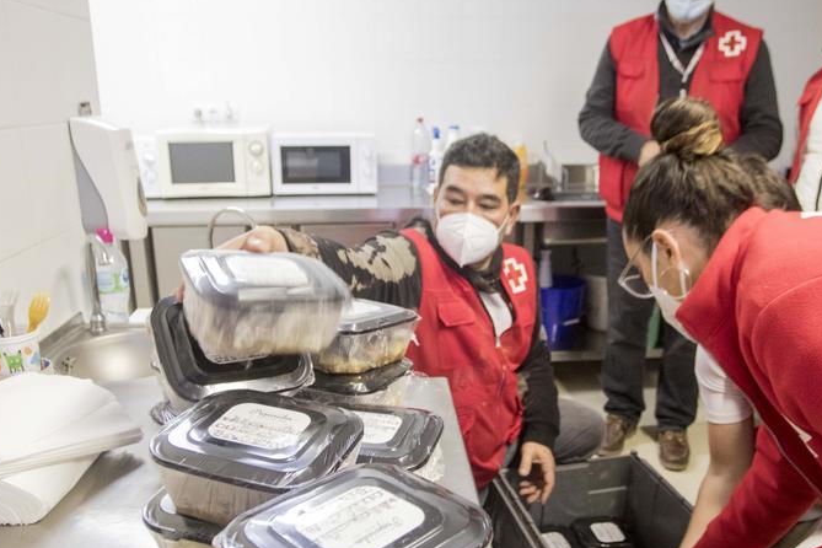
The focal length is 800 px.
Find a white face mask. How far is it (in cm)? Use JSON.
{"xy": [666, 296], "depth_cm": 124.3}
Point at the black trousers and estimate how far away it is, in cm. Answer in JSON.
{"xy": [634, 350], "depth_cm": 253.0}
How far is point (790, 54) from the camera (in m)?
3.219
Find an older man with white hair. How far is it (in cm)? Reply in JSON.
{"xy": [627, 145], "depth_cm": 236.8}
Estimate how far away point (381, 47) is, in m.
2.970
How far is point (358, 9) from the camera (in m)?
2.920
